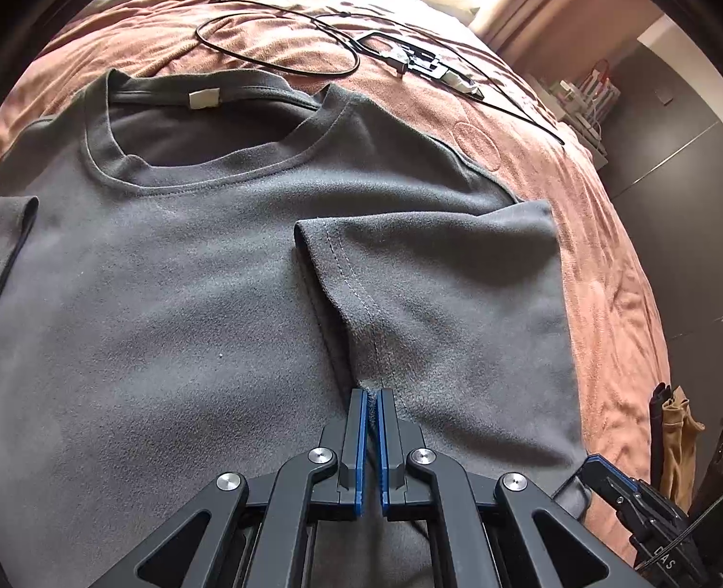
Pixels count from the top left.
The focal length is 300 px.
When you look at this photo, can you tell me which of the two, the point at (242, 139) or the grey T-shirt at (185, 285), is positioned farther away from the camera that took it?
The farther one is the point at (242, 139).
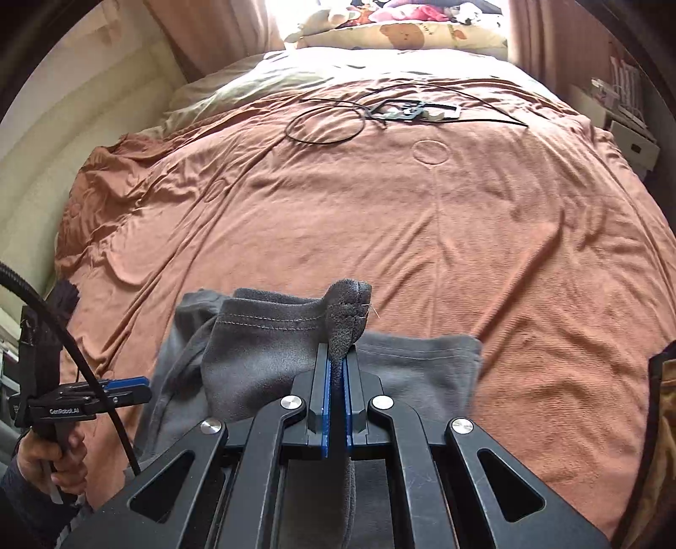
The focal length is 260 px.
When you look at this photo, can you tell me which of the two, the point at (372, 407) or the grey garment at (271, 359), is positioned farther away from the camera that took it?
The farther one is the grey garment at (271, 359).
